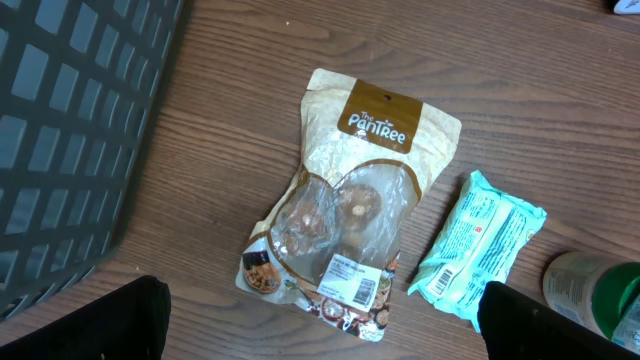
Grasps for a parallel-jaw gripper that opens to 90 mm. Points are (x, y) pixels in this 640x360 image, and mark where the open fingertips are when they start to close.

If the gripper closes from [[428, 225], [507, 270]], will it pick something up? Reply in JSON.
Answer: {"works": true}

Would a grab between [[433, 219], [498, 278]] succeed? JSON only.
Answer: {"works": true}

